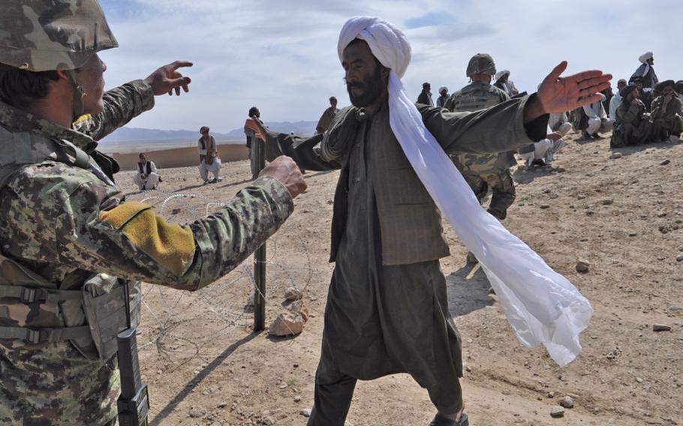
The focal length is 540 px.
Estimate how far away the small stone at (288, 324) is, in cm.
425.6
